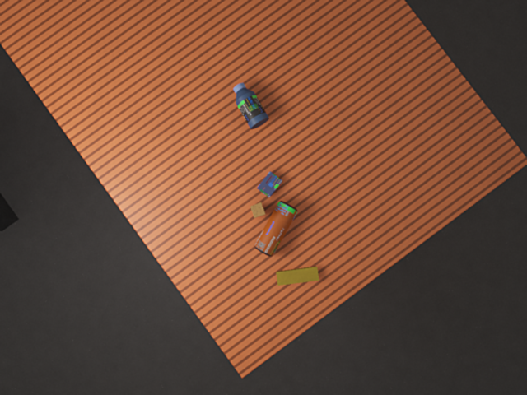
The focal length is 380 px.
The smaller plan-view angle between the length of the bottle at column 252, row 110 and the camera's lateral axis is 60°.
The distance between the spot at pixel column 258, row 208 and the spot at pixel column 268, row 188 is 86 millimetres.
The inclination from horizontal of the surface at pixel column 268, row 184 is 0°.
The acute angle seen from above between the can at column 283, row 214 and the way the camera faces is 30°.
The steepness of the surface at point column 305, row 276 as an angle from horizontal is 0°.
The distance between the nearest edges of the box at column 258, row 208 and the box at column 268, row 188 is 23 millimetres.
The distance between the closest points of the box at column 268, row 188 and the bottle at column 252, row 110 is 115 millimetres.
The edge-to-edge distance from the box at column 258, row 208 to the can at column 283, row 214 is 14 millimetres.
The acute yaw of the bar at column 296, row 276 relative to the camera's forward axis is 83°.
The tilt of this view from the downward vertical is 3°.
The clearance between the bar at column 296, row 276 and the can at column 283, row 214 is 42 millimetres.
